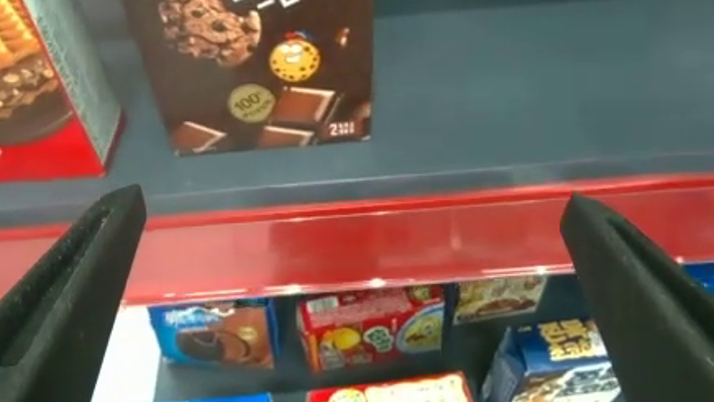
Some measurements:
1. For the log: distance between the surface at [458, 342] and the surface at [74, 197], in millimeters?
447 mm
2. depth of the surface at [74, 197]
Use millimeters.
207 mm
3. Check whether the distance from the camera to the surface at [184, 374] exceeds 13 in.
yes
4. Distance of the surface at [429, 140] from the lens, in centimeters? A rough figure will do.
23 cm
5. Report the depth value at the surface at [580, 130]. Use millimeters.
239 mm
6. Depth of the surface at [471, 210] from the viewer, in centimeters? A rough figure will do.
21 cm
